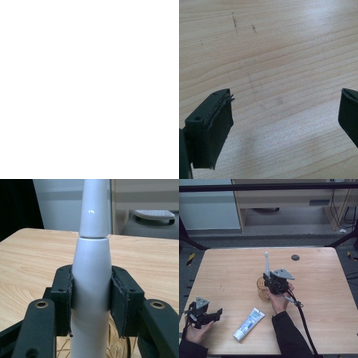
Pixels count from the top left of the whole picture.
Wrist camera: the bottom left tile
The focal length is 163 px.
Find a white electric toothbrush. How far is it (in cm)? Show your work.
Location: (90, 271)
Edge pixels: (72, 268), (111, 269)
Span in pixels = √((111 - 72)² + (269 - 268)²) = 39 px
Physical span ≈ 2.2 cm
Depth = focal length · physical span / span in pixels = 163 · 2.2 / 39 = 9.2 cm
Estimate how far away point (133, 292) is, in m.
0.071
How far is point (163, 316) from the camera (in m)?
0.062
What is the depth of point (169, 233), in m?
1.416
